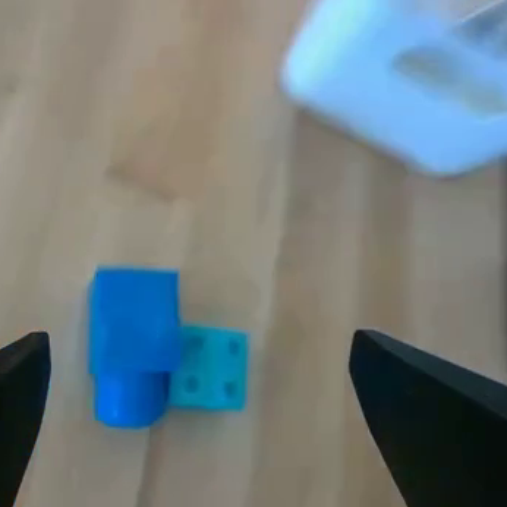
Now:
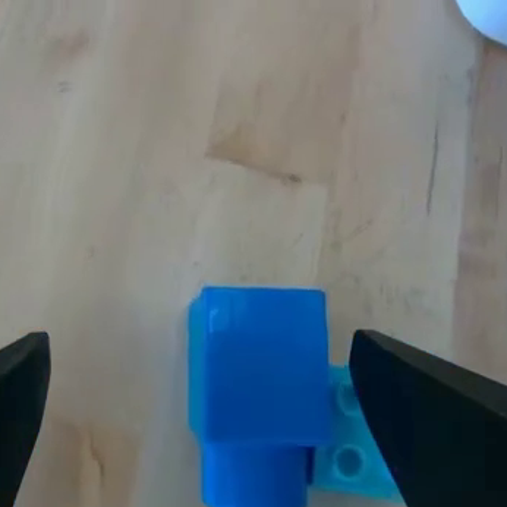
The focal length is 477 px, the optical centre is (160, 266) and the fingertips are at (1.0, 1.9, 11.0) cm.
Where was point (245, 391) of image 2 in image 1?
[124, 337]
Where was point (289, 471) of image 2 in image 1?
[152, 388]
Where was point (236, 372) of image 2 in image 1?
[119, 325]
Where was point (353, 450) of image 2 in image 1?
[195, 376]
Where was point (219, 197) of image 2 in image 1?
[114, 206]
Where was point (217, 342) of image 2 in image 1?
[106, 306]
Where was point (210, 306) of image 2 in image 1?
[101, 284]
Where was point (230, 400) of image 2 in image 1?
[115, 343]
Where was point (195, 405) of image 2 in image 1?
[93, 351]
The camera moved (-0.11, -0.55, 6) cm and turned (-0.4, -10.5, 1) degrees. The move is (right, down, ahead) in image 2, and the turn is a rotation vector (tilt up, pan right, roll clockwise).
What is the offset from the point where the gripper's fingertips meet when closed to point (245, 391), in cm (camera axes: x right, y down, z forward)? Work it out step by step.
Match in image 1: (124, 337)
Lens distortion: small
With the camera's turn undone = (124, 337) rotated by (0.4, 10.5, -1) degrees = (213, 334)
Parallax in y = 334 - 391 = -57 px
Pixels from centre = 334 - 266 = 68 px
Depth = (focal length * move down - pixels from centre * move ahead) / parallax = (477 * (-0.55) - 68 * 6) / (-57) = (-262.35 - 408) / (-57) = -670.35 / (-57) = 11.8 cm
Right of the camera = (x - centre x) * depth / focal length = (245 - 160) * 11.8 / 477 = 2.1 cm
Down from the camera = (y - centre y) * depth / focal length = (391 - 266) * 11.8 / 477 = 3.1 cm
From the fingertips = (right, down, depth) - fingertips = (2.1, 3.1, 11.8) - (1.0, 1.9, 11.0) = (1.1, 1.2, 0.8) cm
Between the fingers? maybe
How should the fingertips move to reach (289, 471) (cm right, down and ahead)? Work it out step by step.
Match in image 1: (152, 388)
Lens distortion: small
With the camera's turn undone = (152, 388) rotated by (0.4, 10.5, -1) degrees = (242, 386)
Parallax in y = 386 - 471 = -85 px
Pixels from centre = 386 - 266 = 120 px
Depth = (focal length * move down - pixels from centre * move ahead) / parallax = (477 * (-0.55) - 120 * 6) / (-85) = (-262.35 - 720) / (-85) = -982.35 / (-85) = 11.6 cm
Right of the camera = (x - centre x) * depth / focal length = (289 - 160) * 11.6 / 477 = 3.1 cm
Down from the camera = (y - centre y) * depth / focal length = (471 - 266) * 11.6 / 477 = 5.0 cm
From the fingertips = (right, down, depth) - fingertips = (3.1, 5.0, 11.6) - (1.0, 1.9, 11.0) = (2.1, 3.1, 0.6) cm
Between the fingers? no
